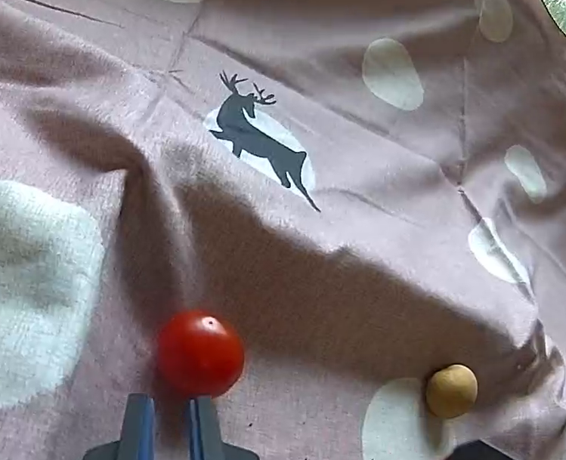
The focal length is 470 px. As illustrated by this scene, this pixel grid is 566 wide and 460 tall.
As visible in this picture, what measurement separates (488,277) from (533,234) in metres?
0.190

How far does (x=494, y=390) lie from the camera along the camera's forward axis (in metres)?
0.232

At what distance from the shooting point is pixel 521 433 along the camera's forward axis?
0.219 metres

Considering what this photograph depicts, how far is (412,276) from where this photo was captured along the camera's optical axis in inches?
7.99

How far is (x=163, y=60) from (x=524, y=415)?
0.288 meters

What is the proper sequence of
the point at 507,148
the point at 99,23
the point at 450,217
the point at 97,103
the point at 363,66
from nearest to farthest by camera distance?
the point at 97,103
the point at 99,23
the point at 450,217
the point at 363,66
the point at 507,148

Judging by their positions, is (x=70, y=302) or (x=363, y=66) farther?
(x=363, y=66)

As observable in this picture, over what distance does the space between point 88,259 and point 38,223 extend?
18mm

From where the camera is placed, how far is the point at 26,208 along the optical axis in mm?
117

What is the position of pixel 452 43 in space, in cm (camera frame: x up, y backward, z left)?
(18.4, -41.1, -17.4)

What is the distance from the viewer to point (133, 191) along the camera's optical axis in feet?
0.471

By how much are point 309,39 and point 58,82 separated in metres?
0.219

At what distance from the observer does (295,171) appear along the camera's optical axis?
9.90 inches

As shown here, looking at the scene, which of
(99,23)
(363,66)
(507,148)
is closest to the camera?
(99,23)

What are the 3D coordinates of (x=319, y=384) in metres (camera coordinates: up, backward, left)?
(-0.061, -0.178, -0.016)

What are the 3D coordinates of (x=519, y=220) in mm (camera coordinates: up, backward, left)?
(16, -410, -232)

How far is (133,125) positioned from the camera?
0.156 meters

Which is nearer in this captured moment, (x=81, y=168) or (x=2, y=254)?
(x=2, y=254)

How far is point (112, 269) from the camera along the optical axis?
0.131m

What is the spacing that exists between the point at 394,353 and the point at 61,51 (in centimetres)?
20.4

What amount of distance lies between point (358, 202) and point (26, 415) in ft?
0.700

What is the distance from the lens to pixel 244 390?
0.156 meters

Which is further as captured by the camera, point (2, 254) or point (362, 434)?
point (362, 434)
